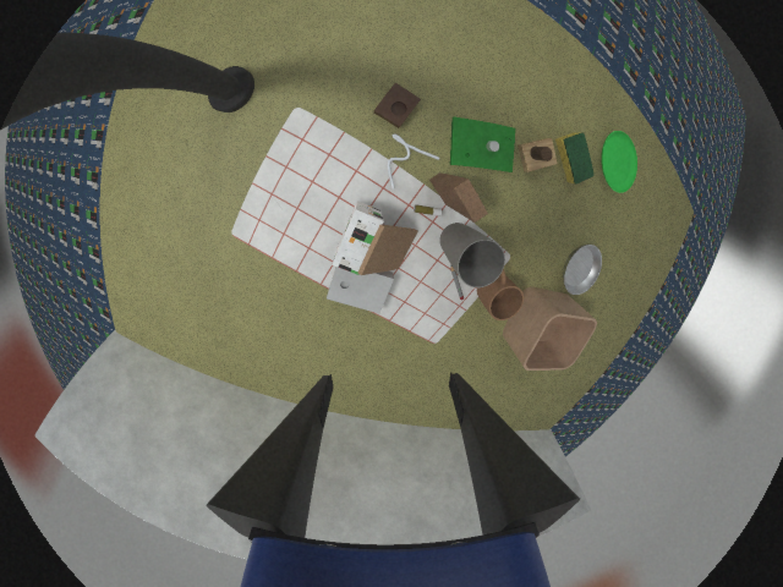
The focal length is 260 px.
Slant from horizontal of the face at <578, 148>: 0°
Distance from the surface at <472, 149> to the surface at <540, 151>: 12.8 centimetres
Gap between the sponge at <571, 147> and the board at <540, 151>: 1.9 centimetres
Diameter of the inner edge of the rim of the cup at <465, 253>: 7.8 centimetres
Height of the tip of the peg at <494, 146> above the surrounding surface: 1.5 centimetres
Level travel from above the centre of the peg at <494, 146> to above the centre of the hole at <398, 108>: 18.0 centimetres
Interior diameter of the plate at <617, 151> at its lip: 15.5 centimetres
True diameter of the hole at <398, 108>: 2.6 centimetres
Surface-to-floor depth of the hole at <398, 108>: 0.9 centimetres
